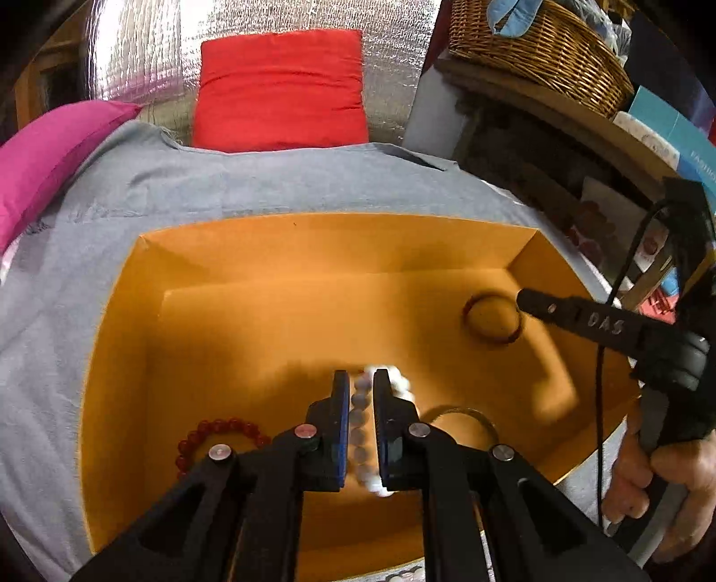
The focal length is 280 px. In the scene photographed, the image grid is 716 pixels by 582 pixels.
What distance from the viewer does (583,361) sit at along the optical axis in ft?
0.63

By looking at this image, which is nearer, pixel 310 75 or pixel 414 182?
pixel 414 182

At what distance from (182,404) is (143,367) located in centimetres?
4.0

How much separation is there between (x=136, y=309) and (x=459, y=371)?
0.761 ft

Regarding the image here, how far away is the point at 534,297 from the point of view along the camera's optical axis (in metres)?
0.17

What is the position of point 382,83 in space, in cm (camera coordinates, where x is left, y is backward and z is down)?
(-7.2, -59.3, -64.3)

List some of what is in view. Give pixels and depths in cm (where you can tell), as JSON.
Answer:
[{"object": "red cushion", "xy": [280, 90], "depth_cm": 44.1}, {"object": "pink cushion", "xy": [49, 152]}, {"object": "red bead bracelet", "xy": [216, 427]}, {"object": "wicker basket", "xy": [537, 54]}, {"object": "orange box", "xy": [313, 251], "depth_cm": 20.2}, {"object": "grey cloth", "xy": [269, 179], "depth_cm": 33.3}]

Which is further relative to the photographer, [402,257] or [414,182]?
[414,182]

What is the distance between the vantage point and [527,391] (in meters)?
0.18

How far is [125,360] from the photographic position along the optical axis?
12.1 centimetres

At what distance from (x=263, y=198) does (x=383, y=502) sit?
323 millimetres

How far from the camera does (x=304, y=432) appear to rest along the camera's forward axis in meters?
0.08

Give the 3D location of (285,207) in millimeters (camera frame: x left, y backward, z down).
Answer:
(82, -290, -113)

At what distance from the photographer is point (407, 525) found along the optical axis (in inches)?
4.57

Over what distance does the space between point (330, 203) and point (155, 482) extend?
31.8 centimetres

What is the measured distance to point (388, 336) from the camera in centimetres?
19.7

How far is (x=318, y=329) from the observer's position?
0.19 meters

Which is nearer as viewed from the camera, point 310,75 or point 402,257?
point 402,257
